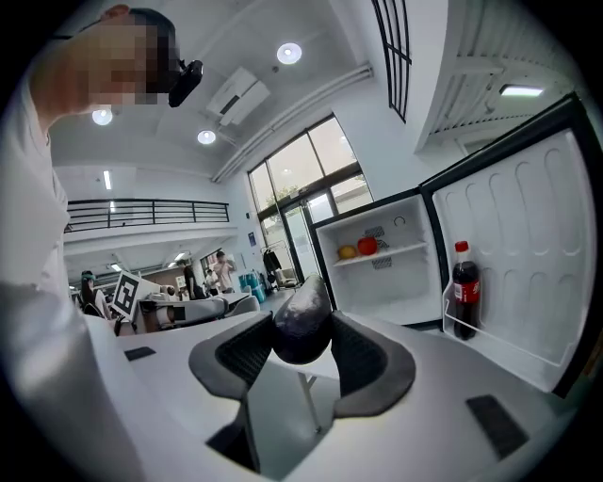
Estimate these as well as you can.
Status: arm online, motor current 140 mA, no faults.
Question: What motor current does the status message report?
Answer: The reported motor current is 140 mA.

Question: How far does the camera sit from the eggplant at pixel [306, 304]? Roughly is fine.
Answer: around 0.1 m

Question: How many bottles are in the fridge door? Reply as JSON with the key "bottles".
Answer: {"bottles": 1}

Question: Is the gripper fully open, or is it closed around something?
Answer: Closed around an object

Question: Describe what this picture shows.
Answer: A gripper holds a dark, shiny, rounded item in front of an open mini fridge, inside a bright, high-ceilinged room with a person standing at the left.

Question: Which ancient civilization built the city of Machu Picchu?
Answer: Machu Picchu was built by the Inca.

